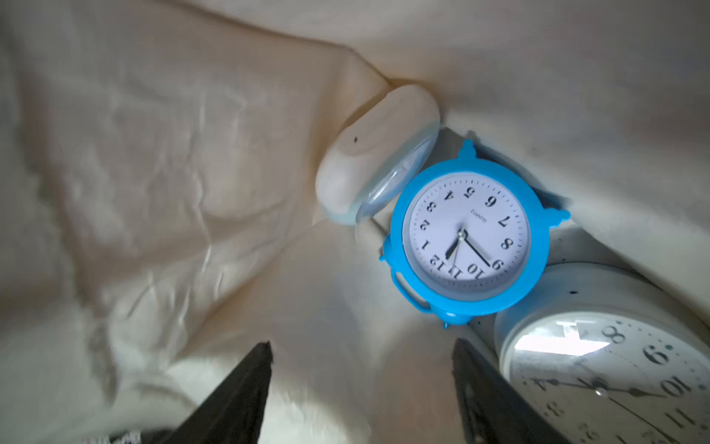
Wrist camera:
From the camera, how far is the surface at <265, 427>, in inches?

5.2 inches

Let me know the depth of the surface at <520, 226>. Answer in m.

0.165 meters

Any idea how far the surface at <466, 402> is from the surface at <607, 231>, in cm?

13.5 centimeters

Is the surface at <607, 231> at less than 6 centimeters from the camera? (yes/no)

No

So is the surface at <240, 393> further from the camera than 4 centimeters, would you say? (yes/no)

Yes

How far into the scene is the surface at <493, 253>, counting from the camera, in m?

0.175 meters

